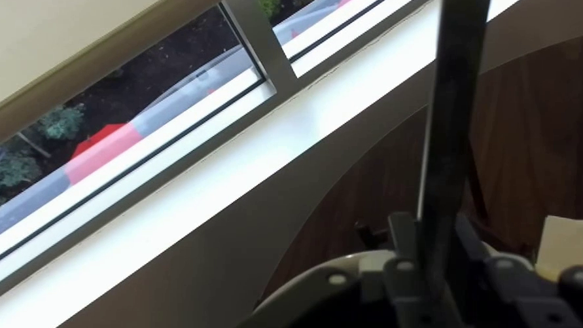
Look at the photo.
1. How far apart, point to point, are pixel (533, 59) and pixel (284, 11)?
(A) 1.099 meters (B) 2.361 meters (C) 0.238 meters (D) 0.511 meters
D
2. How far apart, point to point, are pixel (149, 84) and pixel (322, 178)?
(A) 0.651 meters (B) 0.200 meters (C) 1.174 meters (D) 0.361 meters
D
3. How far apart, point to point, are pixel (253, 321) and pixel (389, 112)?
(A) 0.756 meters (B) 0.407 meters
A
